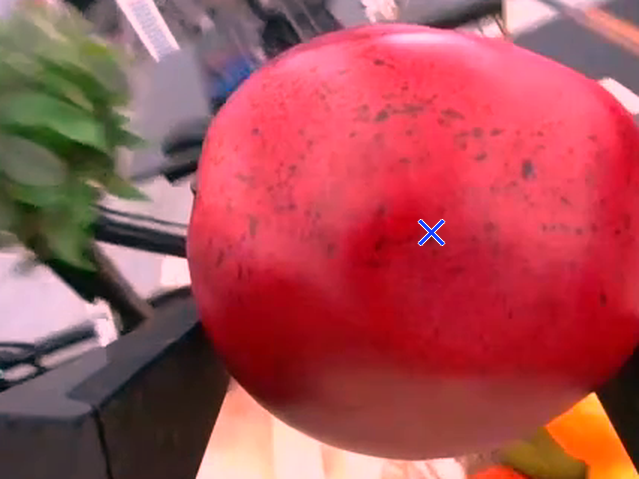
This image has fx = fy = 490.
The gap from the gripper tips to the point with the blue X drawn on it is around 4.9 cm.
